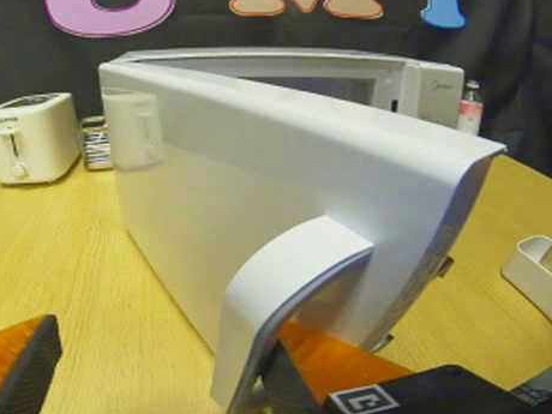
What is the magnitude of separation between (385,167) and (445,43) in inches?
37.27

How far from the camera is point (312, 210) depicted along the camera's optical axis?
0.14 meters

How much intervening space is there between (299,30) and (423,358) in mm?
710

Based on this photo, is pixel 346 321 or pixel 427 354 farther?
pixel 427 354

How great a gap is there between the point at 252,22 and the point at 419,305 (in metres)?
0.66

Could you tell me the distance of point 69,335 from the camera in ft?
0.89

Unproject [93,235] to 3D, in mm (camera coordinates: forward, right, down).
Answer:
(425, -219, 43)

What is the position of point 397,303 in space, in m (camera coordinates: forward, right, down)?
(0.115, 0.041, 0.034)

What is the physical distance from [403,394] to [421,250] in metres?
0.04

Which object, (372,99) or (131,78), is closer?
(131,78)

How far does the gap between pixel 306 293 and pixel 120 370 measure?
21.6cm

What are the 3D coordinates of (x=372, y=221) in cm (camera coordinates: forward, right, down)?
(11.6, 3.0, 0.5)

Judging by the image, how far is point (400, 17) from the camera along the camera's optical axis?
0.76 meters

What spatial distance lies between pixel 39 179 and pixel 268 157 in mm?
542

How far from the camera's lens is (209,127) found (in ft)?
0.59

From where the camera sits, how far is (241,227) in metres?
0.18

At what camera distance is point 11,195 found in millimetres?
501

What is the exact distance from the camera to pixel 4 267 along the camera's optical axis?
0.34m

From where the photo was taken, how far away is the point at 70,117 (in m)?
0.61

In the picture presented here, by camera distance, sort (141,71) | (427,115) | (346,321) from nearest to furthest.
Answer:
(346,321) → (141,71) → (427,115)

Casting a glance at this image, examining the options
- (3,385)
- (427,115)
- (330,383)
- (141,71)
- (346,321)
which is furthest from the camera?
(427,115)

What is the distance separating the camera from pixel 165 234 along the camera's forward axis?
289mm

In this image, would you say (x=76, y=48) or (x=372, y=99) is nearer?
(x=372, y=99)
